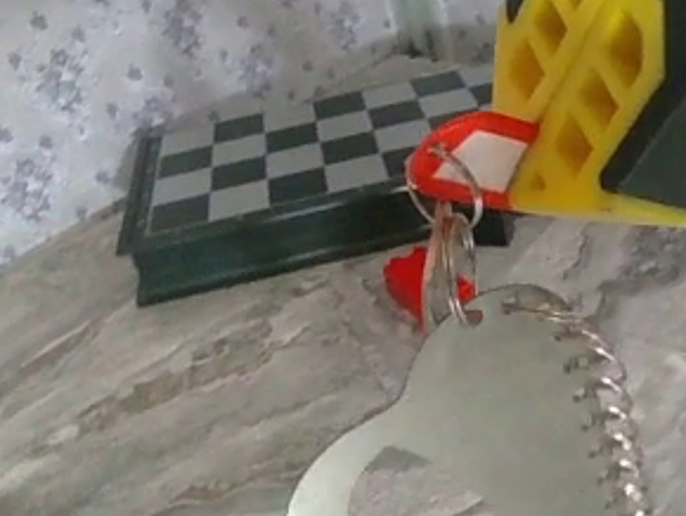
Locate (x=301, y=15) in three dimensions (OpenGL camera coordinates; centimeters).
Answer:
(-3.7, 22.7, -87.9)

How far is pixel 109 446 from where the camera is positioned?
51.2cm

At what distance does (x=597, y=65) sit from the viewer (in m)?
0.152

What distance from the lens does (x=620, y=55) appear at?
0.493 ft

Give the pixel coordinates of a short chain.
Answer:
(625,493)

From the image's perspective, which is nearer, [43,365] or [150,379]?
[150,379]

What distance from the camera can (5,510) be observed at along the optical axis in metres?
0.488

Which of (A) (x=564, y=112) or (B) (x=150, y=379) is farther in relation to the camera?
(B) (x=150, y=379)

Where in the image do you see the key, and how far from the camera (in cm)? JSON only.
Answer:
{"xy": [474, 162], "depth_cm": 17.5}

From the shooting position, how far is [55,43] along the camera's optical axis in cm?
72.3

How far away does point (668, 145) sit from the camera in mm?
143

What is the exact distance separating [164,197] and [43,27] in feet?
0.560

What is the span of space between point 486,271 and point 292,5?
40.5 centimetres

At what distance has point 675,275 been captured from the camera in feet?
1.719

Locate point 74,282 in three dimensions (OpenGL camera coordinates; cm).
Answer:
(-18.2, -1.7, -66.9)

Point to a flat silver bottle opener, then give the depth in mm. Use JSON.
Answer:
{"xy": [452, 510], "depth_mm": 418}

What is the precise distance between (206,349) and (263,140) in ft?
0.647

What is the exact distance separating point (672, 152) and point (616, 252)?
0.427m

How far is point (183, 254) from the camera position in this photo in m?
0.610

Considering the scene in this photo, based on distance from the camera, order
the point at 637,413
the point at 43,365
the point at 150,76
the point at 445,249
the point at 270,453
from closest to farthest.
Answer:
the point at 445,249
the point at 637,413
the point at 270,453
the point at 43,365
the point at 150,76
